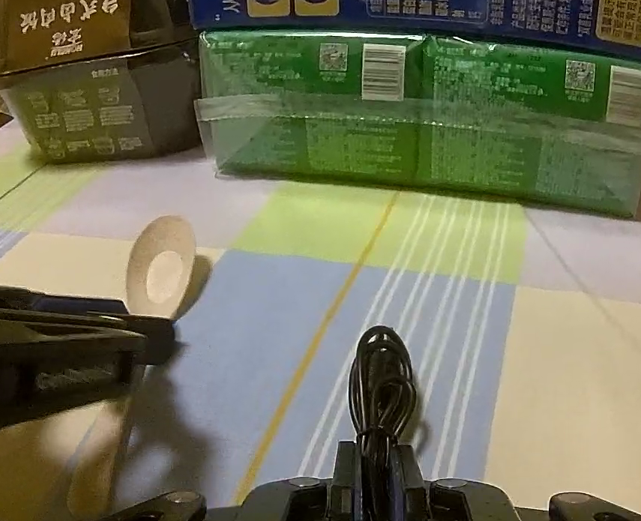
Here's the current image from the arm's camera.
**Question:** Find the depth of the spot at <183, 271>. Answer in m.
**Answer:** 0.261 m

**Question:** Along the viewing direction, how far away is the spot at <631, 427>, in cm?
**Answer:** 17.6 cm

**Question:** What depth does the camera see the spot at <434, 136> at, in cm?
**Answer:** 29.8 cm

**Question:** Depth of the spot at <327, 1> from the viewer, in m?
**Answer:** 0.283 m

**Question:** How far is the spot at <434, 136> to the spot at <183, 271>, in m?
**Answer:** 0.150 m

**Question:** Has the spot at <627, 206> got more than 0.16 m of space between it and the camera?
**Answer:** yes

